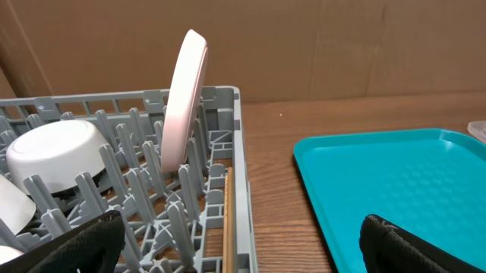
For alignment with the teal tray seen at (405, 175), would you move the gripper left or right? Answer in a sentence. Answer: To reach the teal tray seen at (405, 175), the hand has to go right.
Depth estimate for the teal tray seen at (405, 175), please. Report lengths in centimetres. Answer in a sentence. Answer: Relative to the camera, the teal tray seen at (405, 175) sits at a depth of 35.3 cm.
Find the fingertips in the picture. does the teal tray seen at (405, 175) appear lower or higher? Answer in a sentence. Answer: The teal tray seen at (405, 175) is higher in the picture.
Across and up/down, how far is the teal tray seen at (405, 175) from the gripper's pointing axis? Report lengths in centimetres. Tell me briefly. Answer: Move 23.4 cm to the right and 13.3 cm down.
